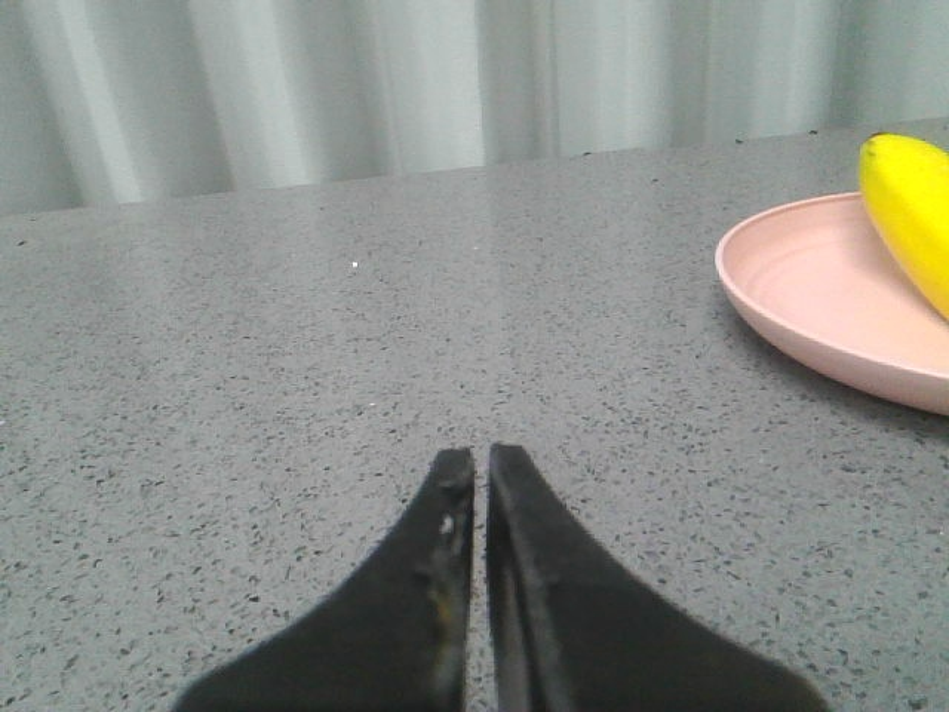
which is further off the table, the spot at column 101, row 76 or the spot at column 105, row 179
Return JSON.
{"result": "spot at column 101, row 76"}
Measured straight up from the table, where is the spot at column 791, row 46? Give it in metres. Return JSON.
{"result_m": 0.064}
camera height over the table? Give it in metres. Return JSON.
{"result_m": 0.150}
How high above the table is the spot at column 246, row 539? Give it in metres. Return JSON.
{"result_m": 0.000}
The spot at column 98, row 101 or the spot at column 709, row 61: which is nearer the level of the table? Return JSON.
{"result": "spot at column 709, row 61"}
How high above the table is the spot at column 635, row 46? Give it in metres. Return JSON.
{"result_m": 0.078}
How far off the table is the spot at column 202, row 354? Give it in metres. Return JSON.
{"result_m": 0.000}
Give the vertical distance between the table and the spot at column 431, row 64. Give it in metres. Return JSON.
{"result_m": 0.081}
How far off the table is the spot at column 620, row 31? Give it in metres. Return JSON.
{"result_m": 0.090}
